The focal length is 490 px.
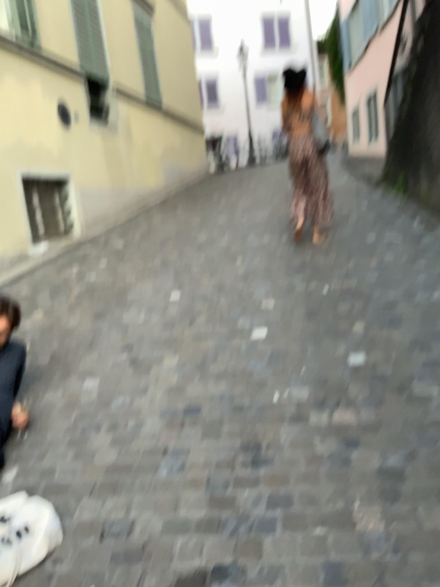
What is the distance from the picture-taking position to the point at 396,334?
9.34 feet

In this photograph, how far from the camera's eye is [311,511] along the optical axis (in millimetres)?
1706

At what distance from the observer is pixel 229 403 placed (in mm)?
2346

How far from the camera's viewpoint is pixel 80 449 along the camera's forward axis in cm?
216

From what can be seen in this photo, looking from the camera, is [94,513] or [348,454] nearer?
[94,513]

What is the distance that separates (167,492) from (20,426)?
2.49 feet

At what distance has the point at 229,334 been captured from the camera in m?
3.06

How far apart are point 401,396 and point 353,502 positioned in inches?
28.8

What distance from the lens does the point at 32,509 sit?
172cm

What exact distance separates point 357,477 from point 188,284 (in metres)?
2.16

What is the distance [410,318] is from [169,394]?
154 cm

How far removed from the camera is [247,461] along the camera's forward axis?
1968mm

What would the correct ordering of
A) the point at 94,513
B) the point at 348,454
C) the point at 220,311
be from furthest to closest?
the point at 220,311 > the point at 348,454 > the point at 94,513

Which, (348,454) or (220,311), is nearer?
(348,454)

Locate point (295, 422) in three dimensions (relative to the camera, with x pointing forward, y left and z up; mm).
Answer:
(2180, -338, -594)

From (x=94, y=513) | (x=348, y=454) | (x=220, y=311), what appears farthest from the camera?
(x=220, y=311)

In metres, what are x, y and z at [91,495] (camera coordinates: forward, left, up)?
(1.87, 0.48, -0.78)

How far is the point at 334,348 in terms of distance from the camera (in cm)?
277

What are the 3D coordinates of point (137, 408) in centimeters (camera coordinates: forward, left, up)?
(243, 40, -59)

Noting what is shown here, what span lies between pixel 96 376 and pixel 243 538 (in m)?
1.45

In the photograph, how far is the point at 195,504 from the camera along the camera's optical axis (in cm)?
178

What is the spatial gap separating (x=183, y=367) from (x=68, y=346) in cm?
92
